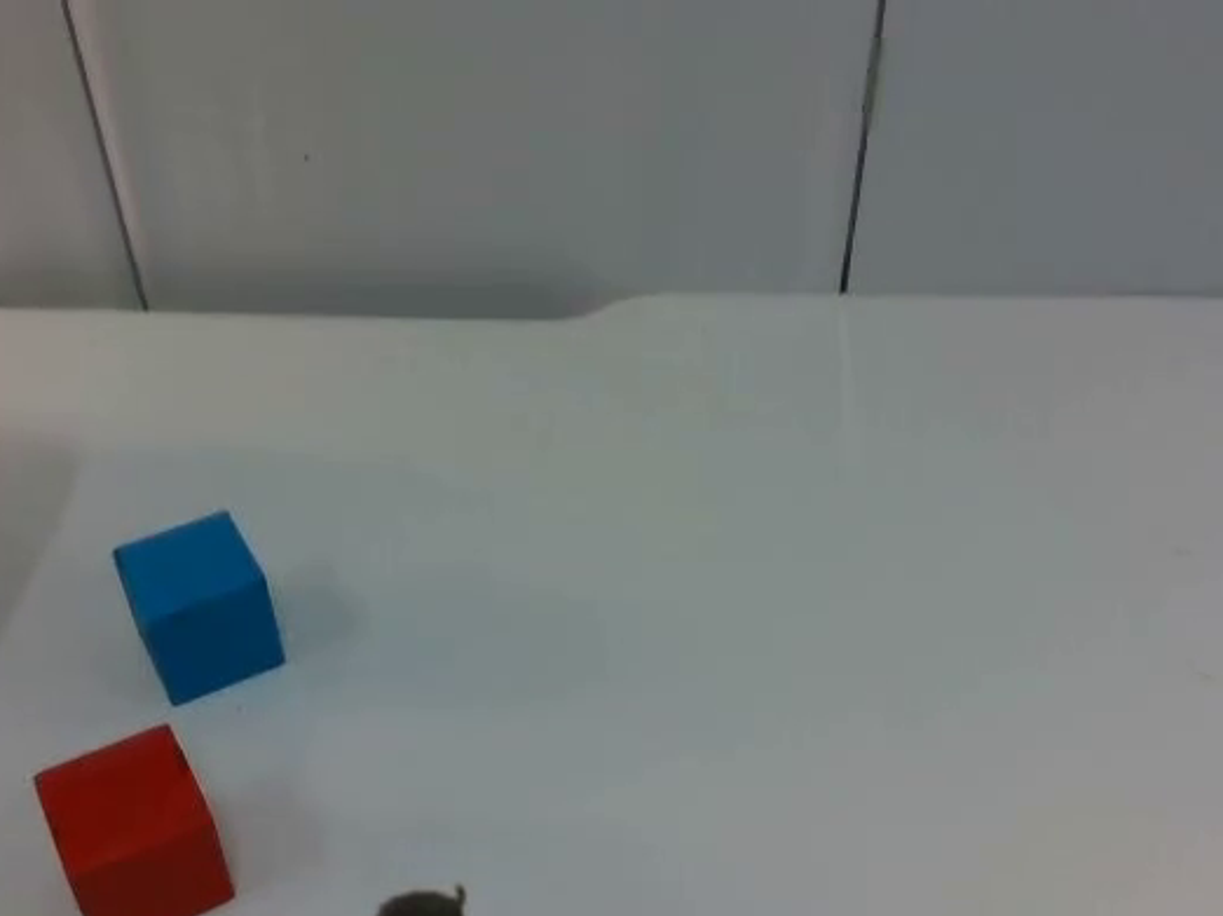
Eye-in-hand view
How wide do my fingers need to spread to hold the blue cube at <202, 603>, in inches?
2.0 inches

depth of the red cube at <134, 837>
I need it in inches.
18.8 inches

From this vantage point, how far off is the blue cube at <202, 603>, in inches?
22.0 inches

